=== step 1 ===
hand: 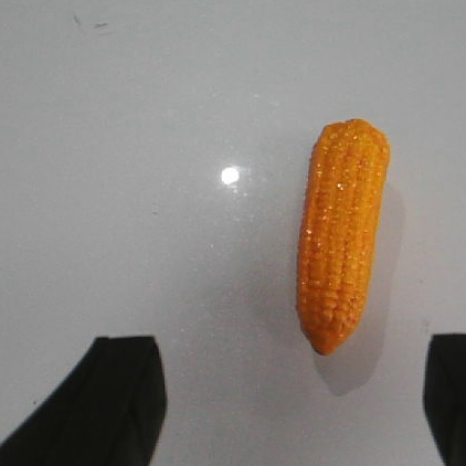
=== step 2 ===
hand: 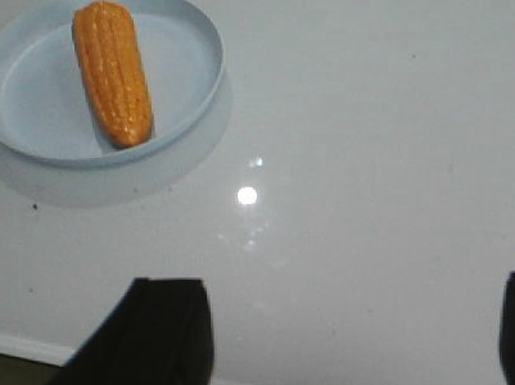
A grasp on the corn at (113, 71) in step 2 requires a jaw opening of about 4.3 cm.
